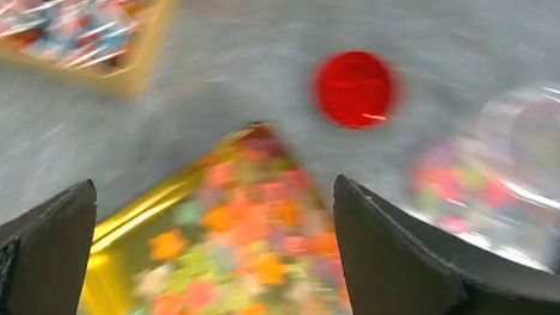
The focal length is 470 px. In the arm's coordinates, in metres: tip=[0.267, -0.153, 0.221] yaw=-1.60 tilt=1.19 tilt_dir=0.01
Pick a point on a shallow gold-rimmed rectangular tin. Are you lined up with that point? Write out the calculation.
Shallow gold-rimmed rectangular tin: pixel (215, 307)
Going straight down, the gripper lands at: (247, 242)
Offset right in the picture ~ -0.024 m
Offset up in the picture ~ -0.044 m
Picture right, in the arm's axes = (cos(yaw), sin(yaw)) = (cos(-1.60), sin(-1.60)) = (-0.029, -1.000)
Picture up, in the arm's axes = (-sin(yaw), cos(yaw)) = (1.000, -0.029)
Move = offset right * picture right + offset up * picture up = -0.024 * (-0.029, -1.000) + (-0.044) * (1.000, -0.029) = (-0.043, 0.025) m
Goal = tip + move = (0.267, -0.153) + (-0.043, 0.025) = (0.224, -0.128) m
Length of the move = sqrt((-0.043)**2 + 0.025**2) = 0.050 m
Lined up (within 0.02 m)? 0.050 >= 0.02, so no
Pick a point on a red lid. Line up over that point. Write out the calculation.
Red lid: pixel (356, 86)
Going straight down, the gripper lands at: (247, 242)
Offset right in the picture ~ 0.090 m
Offset up in the picture ~ 0.121 m
Picture right, in the arm's axes = (cos(yaw), sin(yaw)) = (cos(-1.60), sin(-1.60)) = (-0.029, -1.000)
Picture up, in the arm's axes = (-sin(yaw), cos(yaw)) = (1.000, -0.029)
Move = offset right * picture right + offset up * picture up = 0.090 * (-0.029, -1.000) + 0.121 * (1.000, -0.029) = (0.118, -0.094) m
Goal = tip + move = (0.267, -0.153) + (0.118, -0.094) = (0.385, -0.247) m
Length of the move = sqrt(0.118**2 + (-0.094)**2) = 0.151 m
Lined up before moving (within 0.02 m)? 0.151 >= 0.02, so no
